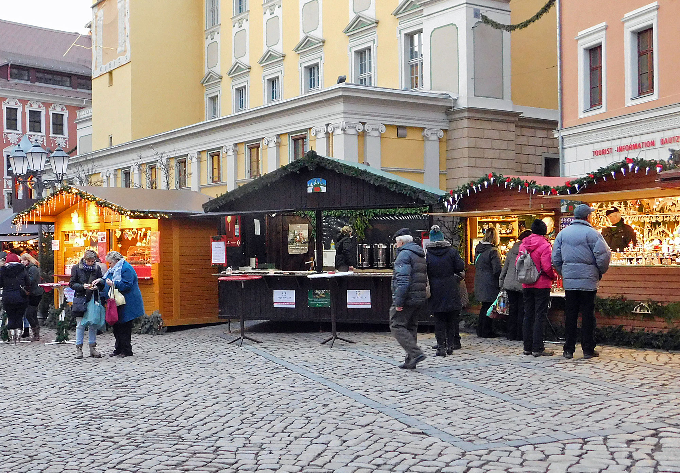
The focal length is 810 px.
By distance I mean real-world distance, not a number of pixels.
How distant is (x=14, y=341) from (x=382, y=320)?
7.21 m

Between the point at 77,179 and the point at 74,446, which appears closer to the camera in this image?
the point at 74,446

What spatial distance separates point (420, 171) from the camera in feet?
87.9

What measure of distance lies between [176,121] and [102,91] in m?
5.05

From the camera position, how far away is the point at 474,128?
26.8 m

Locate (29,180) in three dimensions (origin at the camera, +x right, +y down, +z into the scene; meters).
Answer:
(-7.43, -1.34, 19.38)

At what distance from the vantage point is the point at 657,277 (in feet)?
37.9

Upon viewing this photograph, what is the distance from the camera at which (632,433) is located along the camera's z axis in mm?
6734

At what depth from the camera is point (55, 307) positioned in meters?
19.3

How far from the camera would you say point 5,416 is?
8523mm

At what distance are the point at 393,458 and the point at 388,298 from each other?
8103 millimetres

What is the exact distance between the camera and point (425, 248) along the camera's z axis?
12.6 metres

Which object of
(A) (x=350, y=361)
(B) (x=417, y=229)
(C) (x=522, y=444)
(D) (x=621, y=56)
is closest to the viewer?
(C) (x=522, y=444)

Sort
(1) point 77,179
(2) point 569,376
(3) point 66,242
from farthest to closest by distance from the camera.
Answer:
1. (1) point 77,179
2. (3) point 66,242
3. (2) point 569,376

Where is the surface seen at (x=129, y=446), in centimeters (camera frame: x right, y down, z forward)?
(-182, 182, 699)

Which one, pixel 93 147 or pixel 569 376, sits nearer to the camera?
pixel 569 376

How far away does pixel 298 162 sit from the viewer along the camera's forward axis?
15281mm

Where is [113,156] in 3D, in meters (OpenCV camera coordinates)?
(-11.61, -4.11, 41.38)

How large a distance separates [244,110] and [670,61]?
58.5 ft

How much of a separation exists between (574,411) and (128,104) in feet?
120

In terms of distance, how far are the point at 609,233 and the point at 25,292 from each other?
34.3 feet

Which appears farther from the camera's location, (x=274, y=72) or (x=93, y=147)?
(x=93, y=147)

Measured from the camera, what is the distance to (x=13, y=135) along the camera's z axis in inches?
2251
